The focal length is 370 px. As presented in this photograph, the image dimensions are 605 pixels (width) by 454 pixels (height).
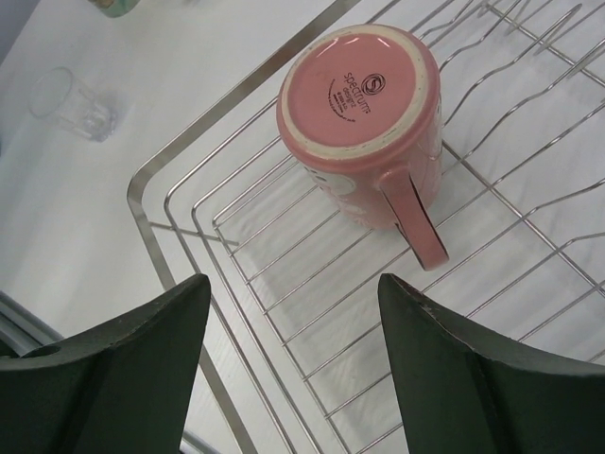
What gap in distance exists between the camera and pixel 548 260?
0.264 m

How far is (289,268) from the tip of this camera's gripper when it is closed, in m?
0.179

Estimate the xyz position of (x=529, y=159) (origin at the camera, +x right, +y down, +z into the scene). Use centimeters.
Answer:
(17.7, -5.5, 28.5)

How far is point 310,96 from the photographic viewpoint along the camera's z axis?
195 millimetres

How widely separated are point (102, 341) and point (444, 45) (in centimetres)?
36.9

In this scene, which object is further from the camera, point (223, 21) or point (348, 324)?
point (223, 21)

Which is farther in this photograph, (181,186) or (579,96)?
(181,186)

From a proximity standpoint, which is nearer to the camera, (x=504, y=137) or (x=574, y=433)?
(x=574, y=433)

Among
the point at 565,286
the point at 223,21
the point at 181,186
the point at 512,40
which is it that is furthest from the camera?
the point at 223,21

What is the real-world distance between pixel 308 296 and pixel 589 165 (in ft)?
0.777

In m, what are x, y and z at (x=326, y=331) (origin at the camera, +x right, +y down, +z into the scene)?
(0.020, 0.082, 0.301)

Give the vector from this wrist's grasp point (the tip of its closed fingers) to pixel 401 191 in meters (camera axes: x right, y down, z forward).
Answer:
(0.055, -0.040, 0.044)

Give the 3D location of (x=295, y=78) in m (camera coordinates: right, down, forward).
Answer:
(-0.004, -0.082, 0.200)

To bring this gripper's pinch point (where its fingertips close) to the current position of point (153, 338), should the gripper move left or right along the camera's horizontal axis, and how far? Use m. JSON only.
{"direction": "left", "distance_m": 0.033}

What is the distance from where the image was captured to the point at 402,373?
11.7 centimetres

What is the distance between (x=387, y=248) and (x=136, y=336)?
245 mm

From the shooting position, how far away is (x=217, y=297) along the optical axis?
1.126ft

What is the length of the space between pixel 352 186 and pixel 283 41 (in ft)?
0.919

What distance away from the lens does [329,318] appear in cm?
30.4

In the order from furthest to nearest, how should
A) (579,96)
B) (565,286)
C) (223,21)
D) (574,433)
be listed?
(223,21) > (579,96) > (565,286) > (574,433)

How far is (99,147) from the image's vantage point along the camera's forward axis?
45.5 centimetres

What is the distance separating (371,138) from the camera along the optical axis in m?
0.178

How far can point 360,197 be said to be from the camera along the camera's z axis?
0.216m

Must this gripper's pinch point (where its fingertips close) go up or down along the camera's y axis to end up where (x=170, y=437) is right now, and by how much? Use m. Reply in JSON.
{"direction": "down", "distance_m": 0.038}

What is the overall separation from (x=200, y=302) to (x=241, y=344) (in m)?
0.204

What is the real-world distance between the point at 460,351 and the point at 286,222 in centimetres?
27.1

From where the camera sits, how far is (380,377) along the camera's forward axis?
0.279m
